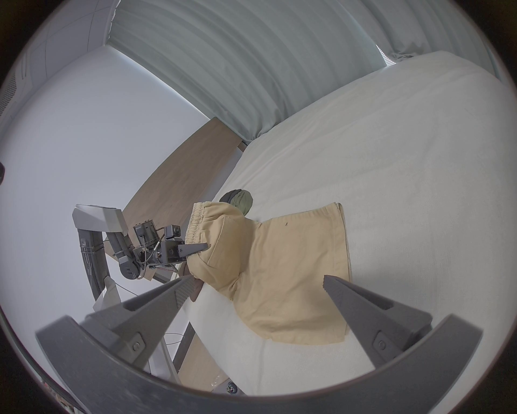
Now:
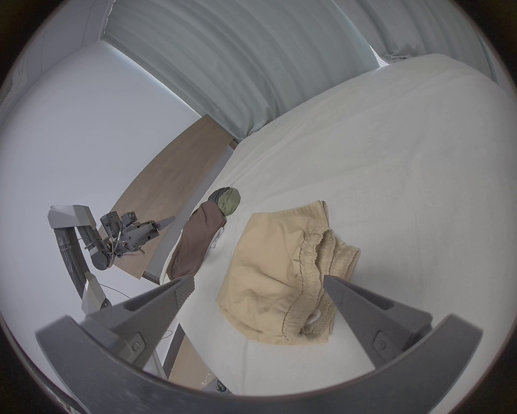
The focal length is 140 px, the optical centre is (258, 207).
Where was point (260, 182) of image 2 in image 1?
[273, 184]
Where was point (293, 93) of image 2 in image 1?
[301, 94]
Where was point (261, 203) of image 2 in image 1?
[274, 206]
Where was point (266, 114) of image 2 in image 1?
[274, 116]
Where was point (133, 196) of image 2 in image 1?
[144, 199]
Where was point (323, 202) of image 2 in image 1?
[339, 204]
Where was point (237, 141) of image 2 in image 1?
[246, 143]
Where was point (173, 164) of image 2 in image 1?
[183, 167]
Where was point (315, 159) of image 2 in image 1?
[328, 161]
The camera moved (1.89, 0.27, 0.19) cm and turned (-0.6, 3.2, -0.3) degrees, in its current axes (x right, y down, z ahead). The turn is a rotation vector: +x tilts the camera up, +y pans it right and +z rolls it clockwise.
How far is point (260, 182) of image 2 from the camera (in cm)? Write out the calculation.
In image 1: (273, 184)
Lens distortion: small
With the camera's turn undone = (273, 184) rotated by (0.6, -3.2, 0.3) degrees = (265, 183)
Disparity in x = 265 - 260 = 5 px, too small to triangulate
Depth ≈ 52.7 cm
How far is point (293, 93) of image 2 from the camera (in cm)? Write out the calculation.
In image 1: (301, 94)
Lens distortion: too large to triangulate
Depth ≈ 89.6 cm
